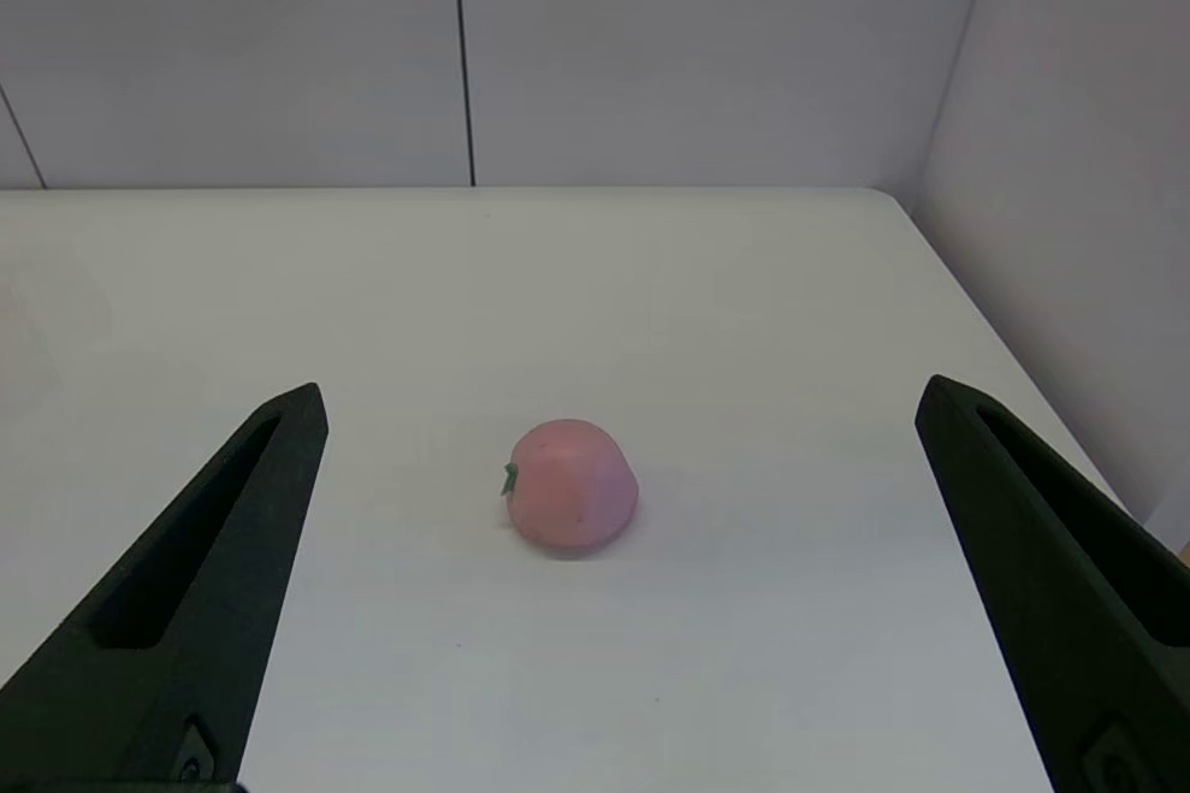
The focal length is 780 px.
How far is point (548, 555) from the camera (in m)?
0.37
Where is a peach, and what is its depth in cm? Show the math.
Pixel: (570, 484)
Edges: (570, 419), (570, 555)
Size in the image = 555 - 419 = 136 px
Physical size ≈ 6.3 cm
Distance from the camera = focal length * physical size / size in the image = 780 * 6.3 / 136 = 36.1 cm
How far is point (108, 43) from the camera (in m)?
0.64
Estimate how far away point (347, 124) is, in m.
0.68
